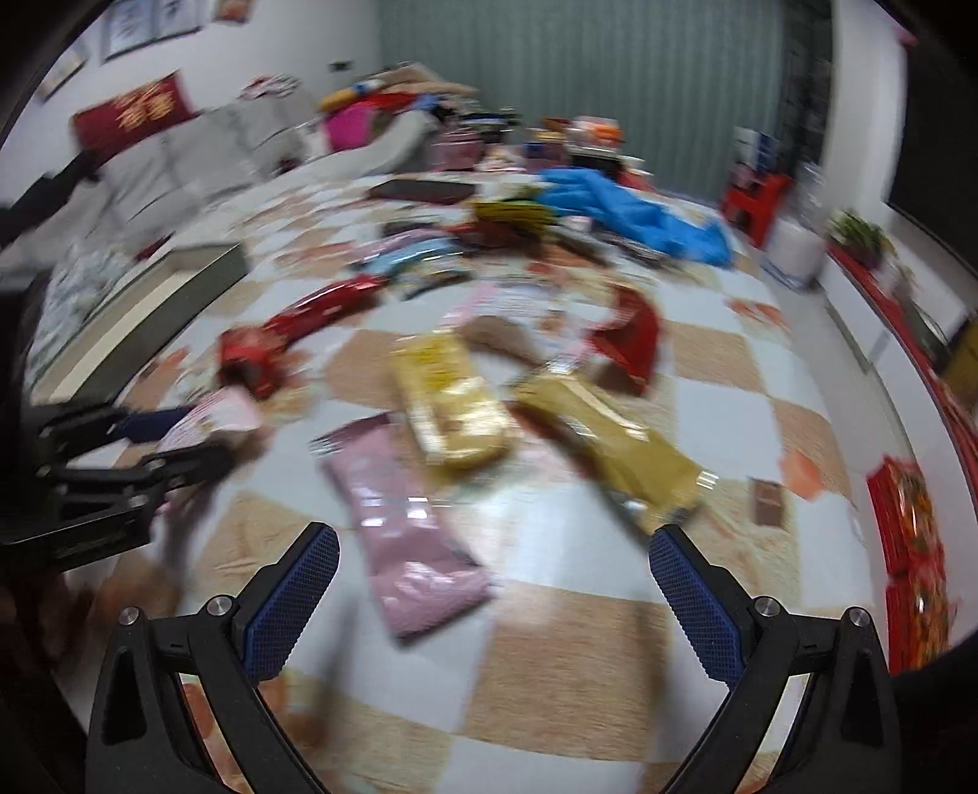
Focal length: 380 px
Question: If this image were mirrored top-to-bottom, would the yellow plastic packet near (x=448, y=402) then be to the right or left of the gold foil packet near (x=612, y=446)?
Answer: left

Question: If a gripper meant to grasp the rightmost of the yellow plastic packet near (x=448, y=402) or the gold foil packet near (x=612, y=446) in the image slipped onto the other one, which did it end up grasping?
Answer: the yellow plastic packet

